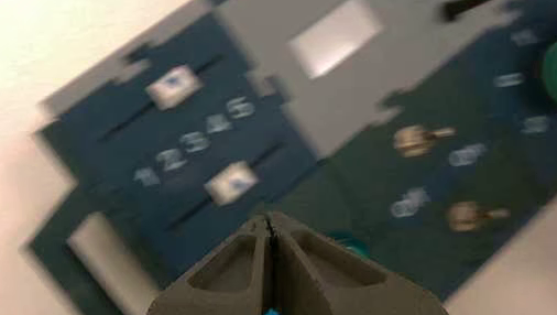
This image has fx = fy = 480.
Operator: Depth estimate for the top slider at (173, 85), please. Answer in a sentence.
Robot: The distance between the lens and the top slider at (173, 85) is 9.3in.
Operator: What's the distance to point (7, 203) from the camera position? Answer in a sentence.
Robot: Judging by eye, point (7, 203) is 11.5in from the camera.
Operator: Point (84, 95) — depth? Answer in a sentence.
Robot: Looking through the camera, point (84, 95) is about 8.9in away.
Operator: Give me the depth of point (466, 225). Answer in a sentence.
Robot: The camera's distance to point (466, 225) comes out to 11.1in.
